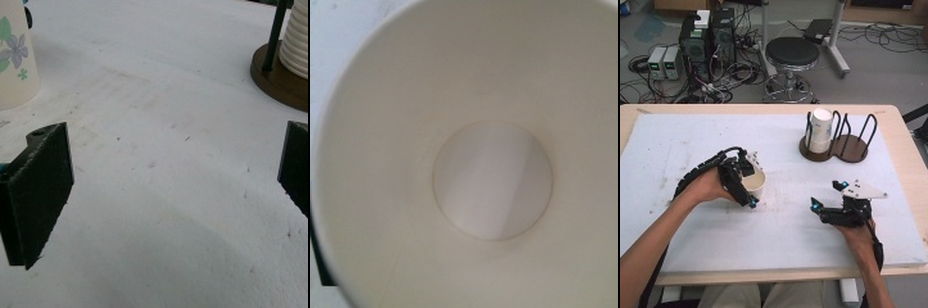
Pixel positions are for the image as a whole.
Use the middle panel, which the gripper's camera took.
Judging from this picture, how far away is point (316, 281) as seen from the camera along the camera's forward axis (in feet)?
0.416

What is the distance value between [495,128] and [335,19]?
9.9 centimetres

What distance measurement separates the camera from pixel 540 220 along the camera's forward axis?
0.397 feet

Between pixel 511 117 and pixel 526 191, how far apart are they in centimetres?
3.4

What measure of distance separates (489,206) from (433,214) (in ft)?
0.131

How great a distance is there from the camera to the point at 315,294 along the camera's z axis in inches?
4.99

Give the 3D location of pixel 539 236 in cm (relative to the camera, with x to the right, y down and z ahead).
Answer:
(2.5, 2.7, 9.2)

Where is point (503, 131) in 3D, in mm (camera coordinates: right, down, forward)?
(19, -11, 130)

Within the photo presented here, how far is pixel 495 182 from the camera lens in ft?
0.419

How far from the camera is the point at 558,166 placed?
0.391ft

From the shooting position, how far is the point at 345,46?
0.140 meters

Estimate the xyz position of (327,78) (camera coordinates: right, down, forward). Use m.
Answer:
(-0.067, -0.037, 0.139)

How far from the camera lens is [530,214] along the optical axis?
0.125 metres

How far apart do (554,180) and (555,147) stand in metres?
0.016

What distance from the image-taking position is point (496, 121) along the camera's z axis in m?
0.129

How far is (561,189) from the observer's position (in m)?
0.117
